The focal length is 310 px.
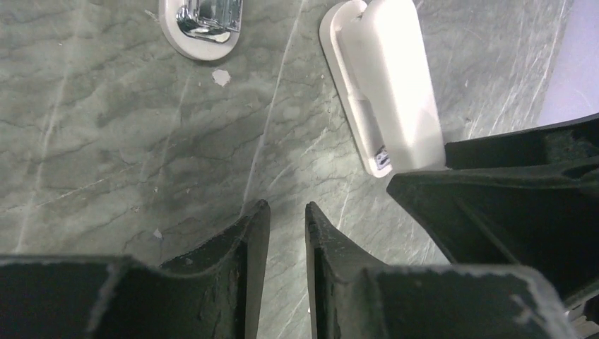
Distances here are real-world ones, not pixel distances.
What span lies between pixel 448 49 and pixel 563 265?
17.2cm

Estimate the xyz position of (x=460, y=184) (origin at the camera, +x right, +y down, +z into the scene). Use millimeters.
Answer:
(68, 6, 128)

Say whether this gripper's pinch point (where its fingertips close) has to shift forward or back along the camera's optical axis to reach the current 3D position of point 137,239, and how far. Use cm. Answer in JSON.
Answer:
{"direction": "back", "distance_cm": 3.0}

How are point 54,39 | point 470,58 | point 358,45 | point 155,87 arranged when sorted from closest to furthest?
point 54,39 < point 155,87 < point 358,45 < point 470,58

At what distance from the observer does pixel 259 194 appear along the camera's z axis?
152 mm

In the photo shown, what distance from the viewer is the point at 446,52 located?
224 millimetres

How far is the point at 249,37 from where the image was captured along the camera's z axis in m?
0.12

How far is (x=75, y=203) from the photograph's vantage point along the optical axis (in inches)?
4.05

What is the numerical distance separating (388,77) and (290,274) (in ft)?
0.41

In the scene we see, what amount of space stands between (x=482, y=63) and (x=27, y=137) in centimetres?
31.1

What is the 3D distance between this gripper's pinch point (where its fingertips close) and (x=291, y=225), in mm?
26

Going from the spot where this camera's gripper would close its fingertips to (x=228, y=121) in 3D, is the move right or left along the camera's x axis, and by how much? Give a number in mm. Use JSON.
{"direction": "left", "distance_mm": 24}

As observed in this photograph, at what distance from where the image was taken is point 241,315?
0.09 meters

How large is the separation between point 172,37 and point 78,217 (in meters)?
0.07

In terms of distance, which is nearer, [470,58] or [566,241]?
[566,241]

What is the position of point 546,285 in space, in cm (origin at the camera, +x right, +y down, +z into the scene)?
(2.7, 1.2, 3.3)

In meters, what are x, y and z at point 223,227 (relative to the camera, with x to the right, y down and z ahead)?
(-0.035, 0.027, 0.144)

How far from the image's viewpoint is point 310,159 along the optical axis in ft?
0.55

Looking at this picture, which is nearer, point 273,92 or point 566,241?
point 566,241

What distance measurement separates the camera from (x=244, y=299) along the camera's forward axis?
9.2 cm

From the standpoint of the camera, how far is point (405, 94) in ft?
0.45

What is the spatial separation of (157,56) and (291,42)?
2.34 inches

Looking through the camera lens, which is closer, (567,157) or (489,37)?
(567,157)

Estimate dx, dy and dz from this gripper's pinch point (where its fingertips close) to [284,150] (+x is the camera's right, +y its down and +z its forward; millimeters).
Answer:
(-1, -28, 4)

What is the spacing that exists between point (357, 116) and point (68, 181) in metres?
0.13

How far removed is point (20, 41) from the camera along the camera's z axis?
84 mm

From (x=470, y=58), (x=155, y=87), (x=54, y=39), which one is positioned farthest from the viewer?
(x=470, y=58)
